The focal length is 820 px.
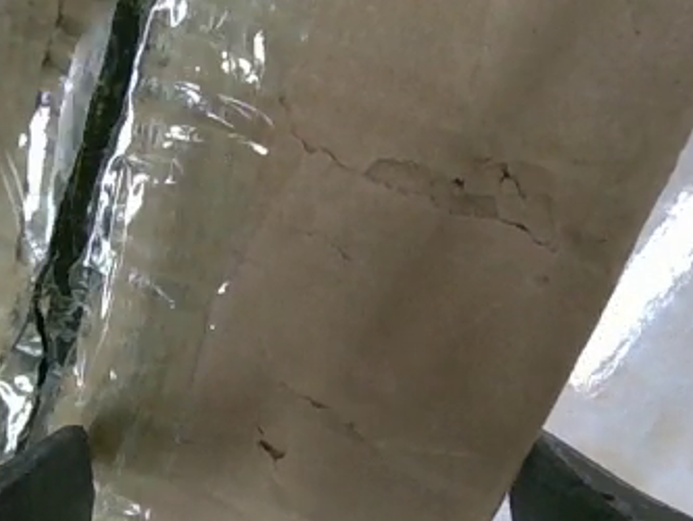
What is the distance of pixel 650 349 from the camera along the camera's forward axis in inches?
8.88

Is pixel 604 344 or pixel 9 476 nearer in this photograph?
pixel 9 476

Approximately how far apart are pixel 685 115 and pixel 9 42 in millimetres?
98

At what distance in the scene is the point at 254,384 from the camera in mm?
134

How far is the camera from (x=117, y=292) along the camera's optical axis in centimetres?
13.3

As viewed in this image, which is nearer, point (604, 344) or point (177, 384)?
point (177, 384)

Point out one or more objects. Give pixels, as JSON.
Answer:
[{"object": "clear tape", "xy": [107, 180]}]

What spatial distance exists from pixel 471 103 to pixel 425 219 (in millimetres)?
18

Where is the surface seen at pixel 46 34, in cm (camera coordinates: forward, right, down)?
(12.2, -4.4, -3.3)

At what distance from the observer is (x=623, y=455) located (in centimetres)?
23.4

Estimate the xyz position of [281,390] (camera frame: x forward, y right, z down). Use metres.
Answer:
(0.134, -0.011, 0.022)

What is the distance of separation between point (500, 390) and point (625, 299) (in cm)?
11.0

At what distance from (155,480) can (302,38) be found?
3.11 inches

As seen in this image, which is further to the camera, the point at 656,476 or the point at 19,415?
the point at 656,476

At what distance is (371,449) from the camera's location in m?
0.133

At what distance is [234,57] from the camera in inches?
4.72

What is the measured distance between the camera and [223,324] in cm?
13.2

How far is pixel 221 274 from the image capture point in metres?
0.130
